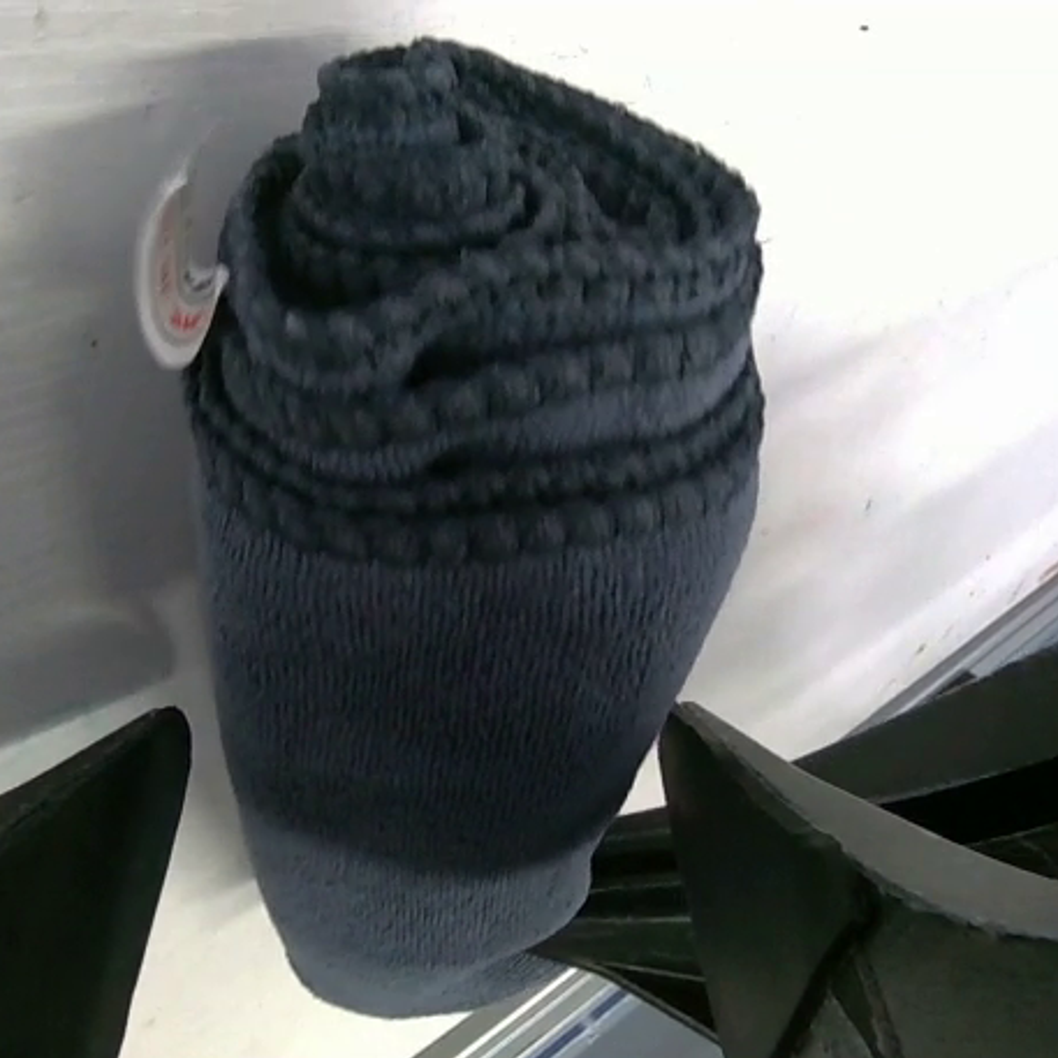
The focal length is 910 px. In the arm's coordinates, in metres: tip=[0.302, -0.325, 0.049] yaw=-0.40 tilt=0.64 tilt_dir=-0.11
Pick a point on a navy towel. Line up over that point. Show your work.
Navy towel: pixel (478, 406)
Spot straight below the gripper: (322, 597)
Gap right in the image ≈ -0.007 m (measured parallel to the ground, though from here the point appears right of the landing spot)
Gap up in the image ≈ 0.069 m
Image right, in the arm's axes = (cos(yaw), sin(yaw)) = (cos(-0.40), sin(-0.40)) = (0.921, -0.389)
Image up, in the arm's axes = (-sin(yaw), cos(yaw)) = (0.389, 0.921)
Move = gap right · image right + gap up · image up = -0.007 · (0.921, -0.389) + 0.069 · (0.389, 0.921) = (0.020, 0.066) m
New position = tip + move = (0.302, -0.325) + (0.020, 0.066) = (0.322, -0.259) m
Distance to move = √(0.020² + 0.066²) = 0.069 m
Lined up already (within 0.02 m)? 0.069 ≥ 0.02, so no
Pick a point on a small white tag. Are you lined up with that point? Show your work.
Small white tag: pixel (179, 290)
Spot straight below the gripper: (322, 597)
Gap right in the image ≈ -0.018 m
Gap up in the image ≈ 0.066 m
Image right, in the arm's axes = (cos(yaw), sin(yaw)) = (cos(-0.40), sin(-0.40)) = (0.921, -0.389)
Image up, in the arm's axes = (-sin(yaw), cos(yaw)) = (0.389, 0.921)
Move = gap right · image right + gap up · image up = -0.018 · (0.921, -0.389) + 0.066 · (0.389, 0.921) = (0.009, 0.068) m
New position = tip + move = (0.302, -0.325) + (0.009, 0.068) = (0.311, -0.257) m
Distance to move = √(0.009² + 0.068²) = 0.069 m
Lined up (within 0.02 m)? 0.069 ≥ 0.02, so no
